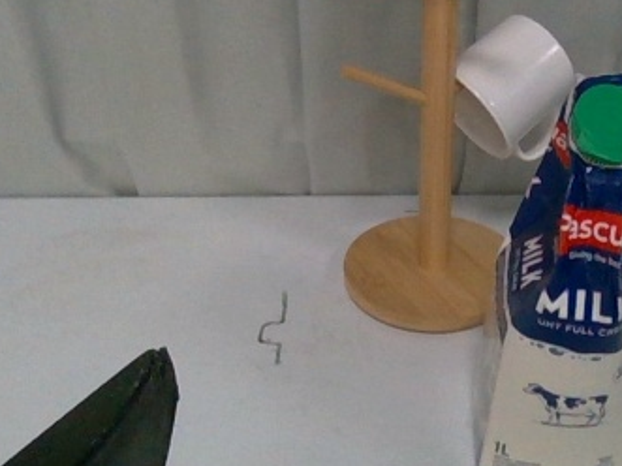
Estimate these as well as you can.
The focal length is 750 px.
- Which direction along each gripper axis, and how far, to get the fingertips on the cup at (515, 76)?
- 2.4 inches to the right, 3.7 inches down, 14.0 inches forward
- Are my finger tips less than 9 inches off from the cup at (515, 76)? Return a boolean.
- false
